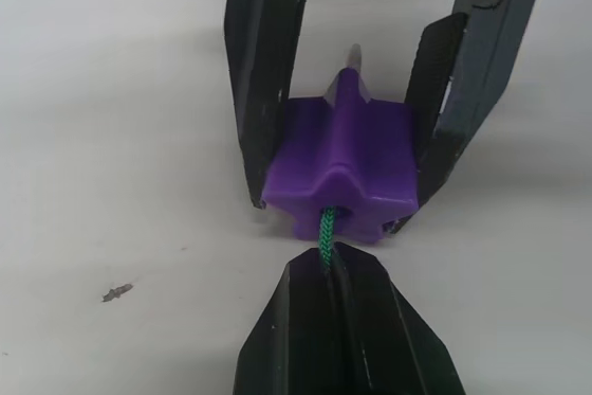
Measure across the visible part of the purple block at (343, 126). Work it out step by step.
Real span ~ 3.9 cm
Edge pixels: (338, 234), (346, 67)
Span in pixels = sqrt((346 - 338)**2 + (234 - 67)**2) = 167 px
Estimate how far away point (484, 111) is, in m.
0.083
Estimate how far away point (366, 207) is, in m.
0.088
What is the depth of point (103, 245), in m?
0.116
